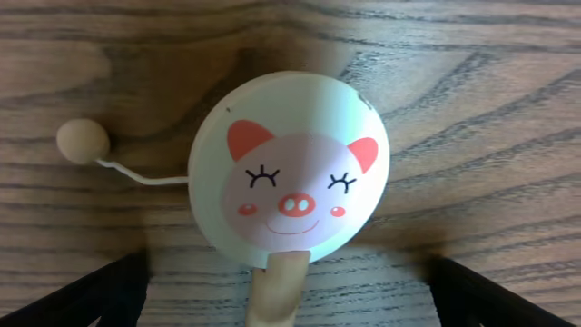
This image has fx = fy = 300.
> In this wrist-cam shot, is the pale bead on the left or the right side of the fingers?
Hmm, left.
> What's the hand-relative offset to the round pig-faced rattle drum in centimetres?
The round pig-faced rattle drum is 0.1 cm right, 4.1 cm up and 1.0 cm back.
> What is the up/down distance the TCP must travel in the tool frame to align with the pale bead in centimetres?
Should be 4.2 cm up.
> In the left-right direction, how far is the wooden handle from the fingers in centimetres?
Looks like 0.3 cm left.
